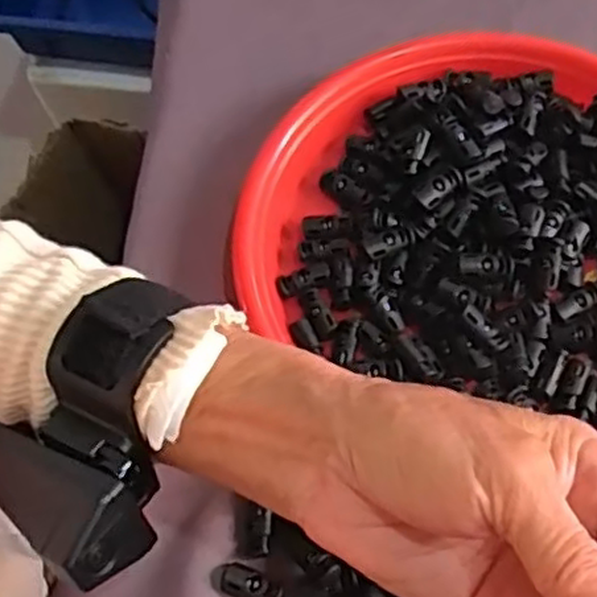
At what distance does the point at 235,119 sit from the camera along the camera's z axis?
47.4 centimetres

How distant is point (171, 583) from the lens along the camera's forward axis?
353mm

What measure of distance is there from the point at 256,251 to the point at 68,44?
1.916 feet

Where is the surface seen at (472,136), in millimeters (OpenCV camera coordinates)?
(94, -86, 408)

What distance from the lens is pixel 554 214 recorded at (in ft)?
1.283

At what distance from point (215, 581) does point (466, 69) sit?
30.8 cm

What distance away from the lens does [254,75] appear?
48.2 centimetres

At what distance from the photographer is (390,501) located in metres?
0.208

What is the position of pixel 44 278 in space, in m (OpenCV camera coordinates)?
(-0.088, -0.007, 0.280)

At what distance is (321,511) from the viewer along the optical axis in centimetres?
22.6

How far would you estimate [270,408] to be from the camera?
0.780ft

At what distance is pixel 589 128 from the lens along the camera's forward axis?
1.347 feet

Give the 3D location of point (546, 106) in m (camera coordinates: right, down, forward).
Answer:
(0.138, -0.106, 0.420)

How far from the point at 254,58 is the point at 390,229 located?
0.517 feet

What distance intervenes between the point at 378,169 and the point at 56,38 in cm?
59.3

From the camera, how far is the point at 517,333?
37.4 centimetres

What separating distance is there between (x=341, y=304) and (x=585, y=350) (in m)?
0.126
